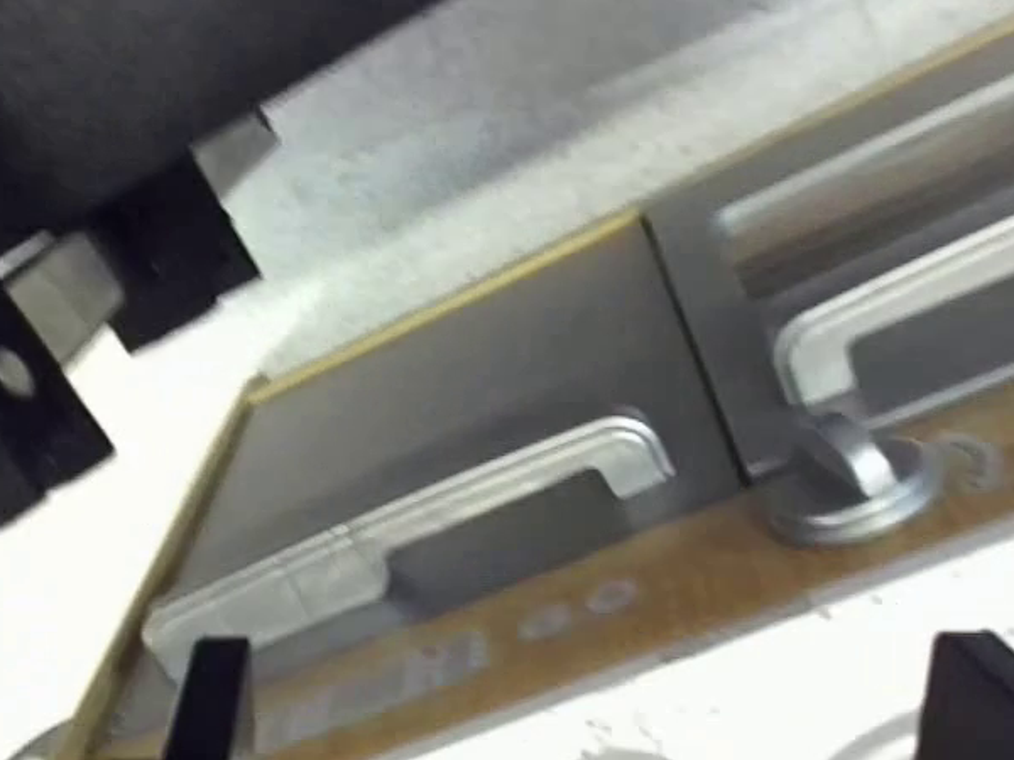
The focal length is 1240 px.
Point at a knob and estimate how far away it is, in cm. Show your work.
Position in the image: (859, 483)
Edges: (829, 545), (870, 433)
Span in the image = sqrt((870 - 829)^2 + (545 - 433)^2) = 119 px
Physical span: about 3.8 cm
Distance = focal length * physical span / span in the image = 1240 * 3.8 / 119 = 39.6 cm
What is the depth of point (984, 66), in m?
0.691
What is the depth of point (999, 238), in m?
0.445
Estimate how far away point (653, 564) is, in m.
0.435
